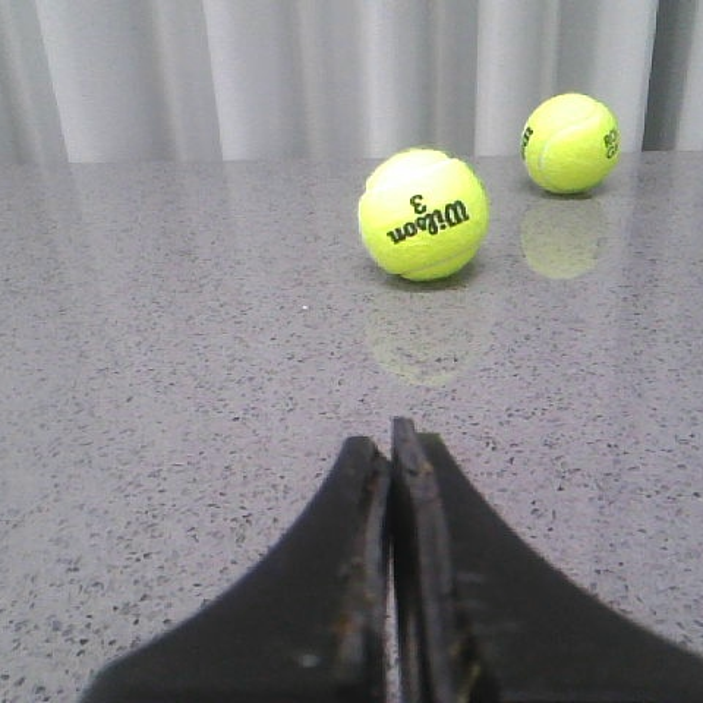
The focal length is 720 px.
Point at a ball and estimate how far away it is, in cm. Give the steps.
Position in the image: (423, 201)
Edge pixels: (364, 192), (484, 238)
Size in the image = √((484 - 364)² + (238 - 192)²) = 129 px
Actual size ≈ 6.7 cm
Distance from the camera = focal length × actual size / size in the image = 720 × 6.7 / 129 = 37.4 cm
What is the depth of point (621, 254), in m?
0.413
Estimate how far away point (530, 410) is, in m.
0.273
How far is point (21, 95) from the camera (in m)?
0.663
